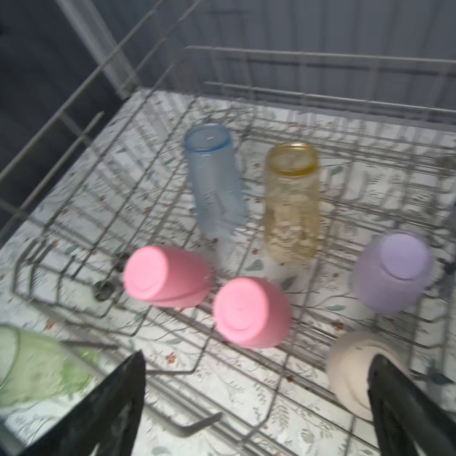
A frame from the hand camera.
(1) How far in the gripper's pointing direction does the green cup near 13,366 lie beyond the fingertips? Reply in plain English.
Solution: The approach depth from the fingertips to the green cup near 13,366 is about 120 millimetres.
(2) For alignment with the green cup near 13,366, what lateral step should the arm take? Reply in plain English.
Solution: Laterally, the green cup near 13,366 lies away from the gripper tips by 271 millimetres left.
(3) Would moving the gripper 400 millimetres in its pointing direction leave it still before the blue cup near 215,184? (Y/N)
Solution: N.
(4) Where is the blue cup near 215,184 left-right relative to the gripper fingers, and how far? Reply in plain English.
Solution: Compared with the fingertips, the blue cup near 215,184 sits off to the side by 63 millimetres left.
